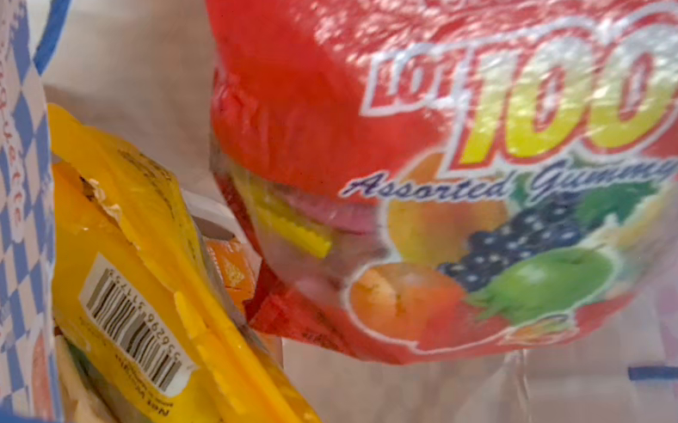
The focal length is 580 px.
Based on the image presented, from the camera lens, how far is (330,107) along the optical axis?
4.76 inches

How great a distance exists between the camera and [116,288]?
190mm

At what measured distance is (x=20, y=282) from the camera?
0.371 ft

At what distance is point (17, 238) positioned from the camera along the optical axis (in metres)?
0.114

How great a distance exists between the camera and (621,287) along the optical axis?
17.9cm

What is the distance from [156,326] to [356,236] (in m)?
0.077

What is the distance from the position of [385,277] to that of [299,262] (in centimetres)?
2.2

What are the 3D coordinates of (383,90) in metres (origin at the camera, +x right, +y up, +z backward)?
(0.007, 0.022, -0.119)

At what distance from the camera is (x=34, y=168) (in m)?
0.111

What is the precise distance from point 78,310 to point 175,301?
5.2 centimetres

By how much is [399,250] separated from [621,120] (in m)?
0.051

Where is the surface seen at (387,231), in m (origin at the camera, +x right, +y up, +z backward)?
(0.010, -0.005, -0.144)

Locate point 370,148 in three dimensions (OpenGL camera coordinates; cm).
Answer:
(0.5, 1.2, -12.6)

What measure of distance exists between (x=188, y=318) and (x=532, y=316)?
9.6 cm

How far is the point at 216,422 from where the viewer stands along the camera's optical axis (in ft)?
0.623

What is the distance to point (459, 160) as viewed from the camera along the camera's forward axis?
132 mm

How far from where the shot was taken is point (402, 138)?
125 millimetres
